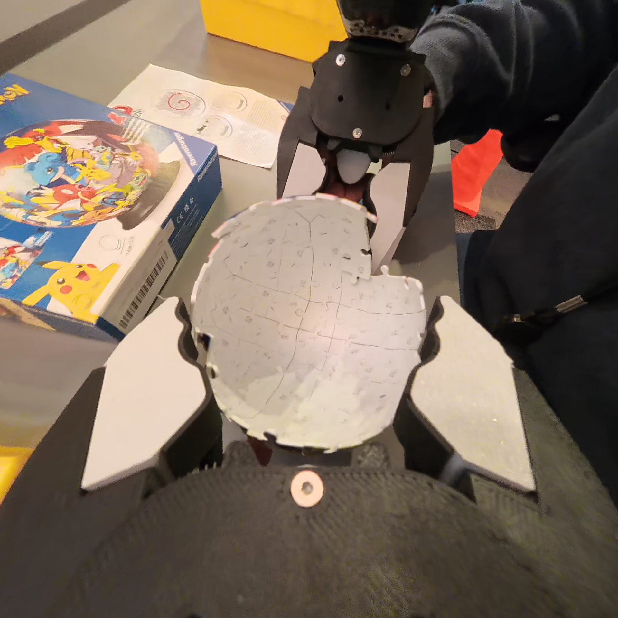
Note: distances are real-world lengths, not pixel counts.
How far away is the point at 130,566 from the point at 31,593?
17mm

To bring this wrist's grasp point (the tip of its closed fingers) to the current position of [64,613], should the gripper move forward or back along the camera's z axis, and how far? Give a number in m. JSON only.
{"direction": "back", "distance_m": 0.106}

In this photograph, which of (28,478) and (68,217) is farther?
(68,217)

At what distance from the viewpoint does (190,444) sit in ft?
0.214

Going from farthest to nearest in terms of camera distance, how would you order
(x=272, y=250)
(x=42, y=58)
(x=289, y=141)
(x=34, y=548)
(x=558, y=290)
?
1. (x=42, y=58)
2. (x=558, y=290)
3. (x=289, y=141)
4. (x=272, y=250)
5. (x=34, y=548)

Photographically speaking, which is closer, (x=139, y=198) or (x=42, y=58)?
(x=139, y=198)

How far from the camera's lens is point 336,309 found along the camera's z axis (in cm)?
17.1

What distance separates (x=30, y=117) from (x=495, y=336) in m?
0.452

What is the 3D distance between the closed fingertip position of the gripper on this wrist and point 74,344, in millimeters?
188

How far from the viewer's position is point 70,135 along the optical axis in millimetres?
216

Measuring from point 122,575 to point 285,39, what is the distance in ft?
1.991

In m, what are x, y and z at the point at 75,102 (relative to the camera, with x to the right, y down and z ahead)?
(-0.209, -0.185, 0.232)

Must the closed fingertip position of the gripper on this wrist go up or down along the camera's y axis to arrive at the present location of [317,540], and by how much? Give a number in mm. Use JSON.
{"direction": "down", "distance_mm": 49}

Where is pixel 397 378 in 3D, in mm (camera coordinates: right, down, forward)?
(47, 37, 137)

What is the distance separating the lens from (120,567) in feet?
0.132

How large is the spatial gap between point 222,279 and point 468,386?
116 millimetres

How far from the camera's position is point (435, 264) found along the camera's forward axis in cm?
28.8

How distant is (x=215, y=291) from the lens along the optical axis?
13.3 cm

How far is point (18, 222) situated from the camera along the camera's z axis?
17.6 centimetres

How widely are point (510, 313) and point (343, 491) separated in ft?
0.880

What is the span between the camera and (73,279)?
0.167m

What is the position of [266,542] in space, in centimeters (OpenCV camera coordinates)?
(-0.7, 3.8, 4.3)

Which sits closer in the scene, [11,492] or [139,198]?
[11,492]

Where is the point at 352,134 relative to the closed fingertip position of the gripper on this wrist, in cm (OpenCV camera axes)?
(2.9, -10.4, 2.7)

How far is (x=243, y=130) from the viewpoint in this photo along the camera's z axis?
334 millimetres

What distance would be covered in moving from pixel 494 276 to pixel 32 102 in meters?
0.453

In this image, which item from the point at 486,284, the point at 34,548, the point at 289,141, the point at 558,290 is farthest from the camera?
the point at 486,284
